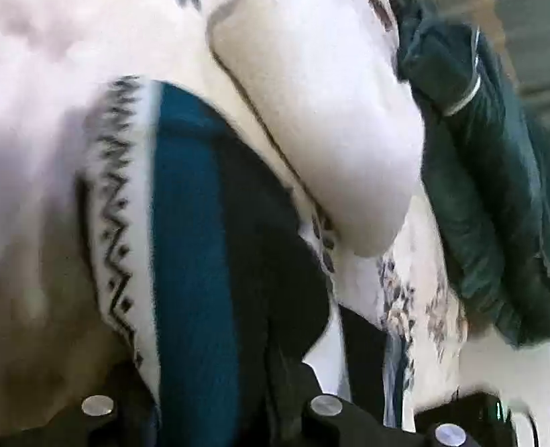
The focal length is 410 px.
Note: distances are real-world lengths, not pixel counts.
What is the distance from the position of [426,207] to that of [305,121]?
50.8 cm

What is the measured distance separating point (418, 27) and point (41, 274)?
0.900 metres

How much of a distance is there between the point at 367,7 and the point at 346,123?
0.459 meters

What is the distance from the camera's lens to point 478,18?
123.6 cm

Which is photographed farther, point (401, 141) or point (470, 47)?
point (470, 47)

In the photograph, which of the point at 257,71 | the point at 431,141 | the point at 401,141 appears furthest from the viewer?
the point at 431,141

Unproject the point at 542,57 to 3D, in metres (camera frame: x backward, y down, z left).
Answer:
(-1.262, -0.620, -1.071)

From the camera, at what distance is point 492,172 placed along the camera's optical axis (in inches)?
27.79

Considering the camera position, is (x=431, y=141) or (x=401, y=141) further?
(x=431, y=141)

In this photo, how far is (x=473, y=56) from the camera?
2.340 ft

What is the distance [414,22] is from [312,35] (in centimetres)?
71.8

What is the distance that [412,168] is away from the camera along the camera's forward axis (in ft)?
1.249

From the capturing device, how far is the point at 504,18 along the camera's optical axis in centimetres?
120.3

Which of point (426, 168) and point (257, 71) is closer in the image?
point (257, 71)

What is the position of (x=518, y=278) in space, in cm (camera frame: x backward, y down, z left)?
(-80.9, 12.3, -55.5)

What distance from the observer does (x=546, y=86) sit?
4.347 ft

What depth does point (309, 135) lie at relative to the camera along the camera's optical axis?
0.281 m

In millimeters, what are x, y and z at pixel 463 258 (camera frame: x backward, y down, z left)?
(-802, 73, -398)

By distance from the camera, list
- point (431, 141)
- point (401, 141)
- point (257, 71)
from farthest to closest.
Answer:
point (431, 141), point (401, 141), point (257, 71)

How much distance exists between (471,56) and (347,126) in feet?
1.961

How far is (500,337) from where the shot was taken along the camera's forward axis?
1.114m

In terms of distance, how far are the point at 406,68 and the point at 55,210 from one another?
2.291 feet

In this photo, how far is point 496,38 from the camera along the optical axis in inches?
50.27
